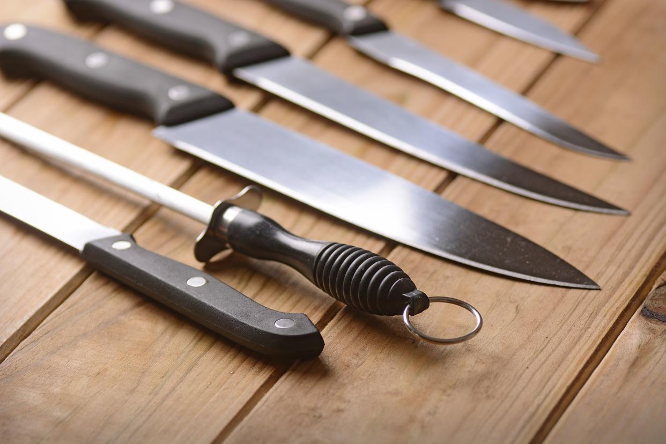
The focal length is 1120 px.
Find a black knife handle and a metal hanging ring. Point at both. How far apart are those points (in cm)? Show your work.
Black knife handle: at (205, 300), depth ≈ 45.5 cm
Metal hanging ring: at (441, 339), depth ≈ 45.0 cm
Difference across the image ≈ 9.6 cm
Depth difference = 45.5 - 45.0 = 0.5 cm
Distance = √(difference across the image² + depth difference²) = √(9.6² + 0.5²) = 9.6 cm
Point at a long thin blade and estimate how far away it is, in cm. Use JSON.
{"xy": [365, 196], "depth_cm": 51.8}
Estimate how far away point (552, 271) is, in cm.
48.1
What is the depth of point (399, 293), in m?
0.44
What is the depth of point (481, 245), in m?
0.49
